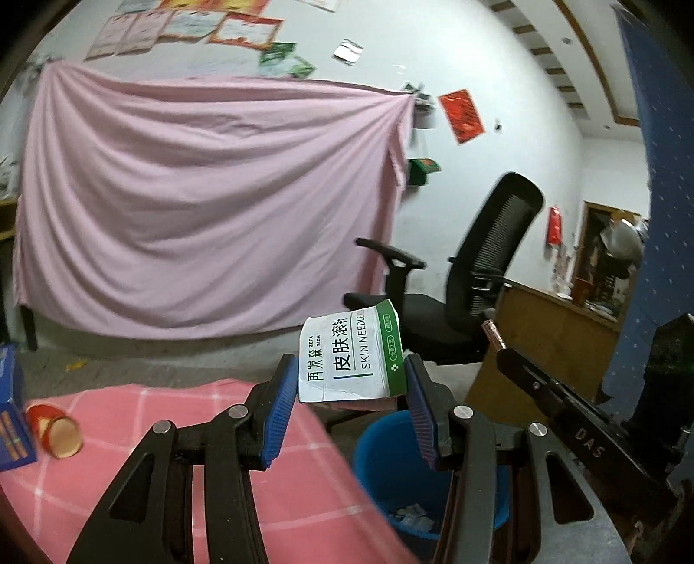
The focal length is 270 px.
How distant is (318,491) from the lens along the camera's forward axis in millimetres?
203

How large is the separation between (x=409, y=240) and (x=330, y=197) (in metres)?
0.482

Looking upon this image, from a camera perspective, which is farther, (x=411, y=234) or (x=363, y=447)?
(x=411, y=234)

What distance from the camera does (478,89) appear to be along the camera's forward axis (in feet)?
3.998

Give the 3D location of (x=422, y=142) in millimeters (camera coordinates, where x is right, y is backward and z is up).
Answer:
(373, -1151, 761)

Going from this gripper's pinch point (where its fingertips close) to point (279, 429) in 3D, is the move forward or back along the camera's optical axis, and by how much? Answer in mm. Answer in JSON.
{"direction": "back", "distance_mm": 47}

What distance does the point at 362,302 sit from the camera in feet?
2.769

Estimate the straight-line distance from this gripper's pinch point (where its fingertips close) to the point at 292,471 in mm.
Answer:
185

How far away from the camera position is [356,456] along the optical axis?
313mm

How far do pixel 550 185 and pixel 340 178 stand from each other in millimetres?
2262

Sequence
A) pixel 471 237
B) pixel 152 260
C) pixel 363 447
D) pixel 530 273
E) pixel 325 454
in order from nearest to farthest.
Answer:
pixel 325 454
pixel 363 447
pixel 471 237
pixel 152 260
pixel 530 273

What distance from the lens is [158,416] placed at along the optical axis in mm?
232

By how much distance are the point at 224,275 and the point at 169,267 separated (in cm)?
22.3

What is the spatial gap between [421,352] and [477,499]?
2.306 ft

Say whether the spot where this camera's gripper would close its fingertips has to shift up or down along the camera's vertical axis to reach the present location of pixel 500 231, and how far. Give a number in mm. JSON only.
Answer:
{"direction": "up", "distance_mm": 203}

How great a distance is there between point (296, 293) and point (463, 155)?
1224 mm

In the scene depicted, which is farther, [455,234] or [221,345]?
[455,234]

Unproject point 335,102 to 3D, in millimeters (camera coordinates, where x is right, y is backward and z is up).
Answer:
(-53, -900, 794)

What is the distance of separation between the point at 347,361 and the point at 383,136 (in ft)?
3.917

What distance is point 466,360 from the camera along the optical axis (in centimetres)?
74.3

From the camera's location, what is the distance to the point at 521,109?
1452mm

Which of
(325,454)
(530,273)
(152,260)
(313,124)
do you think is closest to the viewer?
(325,454)

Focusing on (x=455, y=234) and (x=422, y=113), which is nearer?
(x=422, y=113)

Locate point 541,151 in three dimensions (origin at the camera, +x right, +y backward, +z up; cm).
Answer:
(177.2, -169.7, 130.1)

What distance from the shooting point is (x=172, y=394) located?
0.901 feet

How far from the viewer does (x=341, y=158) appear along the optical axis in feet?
3.318

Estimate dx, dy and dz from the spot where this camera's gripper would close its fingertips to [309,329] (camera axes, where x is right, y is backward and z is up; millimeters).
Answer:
(-20, -2, 17)
